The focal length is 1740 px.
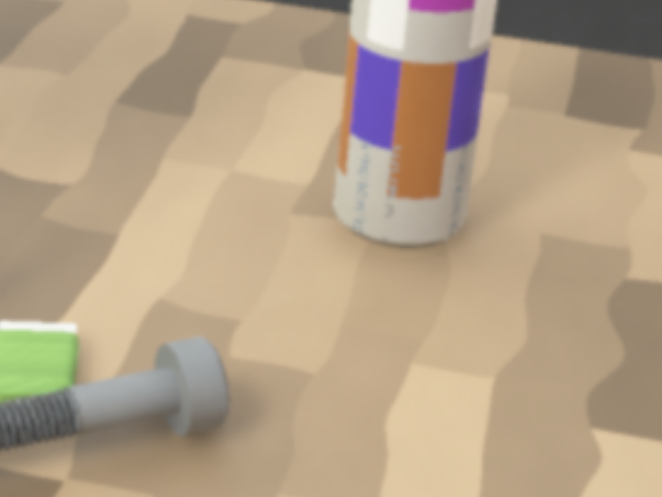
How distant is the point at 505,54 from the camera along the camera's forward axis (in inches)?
33.45

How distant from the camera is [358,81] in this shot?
654 millimetres

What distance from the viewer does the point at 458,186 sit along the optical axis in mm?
674

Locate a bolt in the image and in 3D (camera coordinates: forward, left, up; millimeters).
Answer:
[88,410], at (541, 76, -51)

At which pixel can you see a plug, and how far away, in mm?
(30,359), 577 mm

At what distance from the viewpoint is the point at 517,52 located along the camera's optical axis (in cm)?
85.3

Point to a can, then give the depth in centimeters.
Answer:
(417, 59), 63.7 centimeters

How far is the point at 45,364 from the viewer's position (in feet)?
1.89
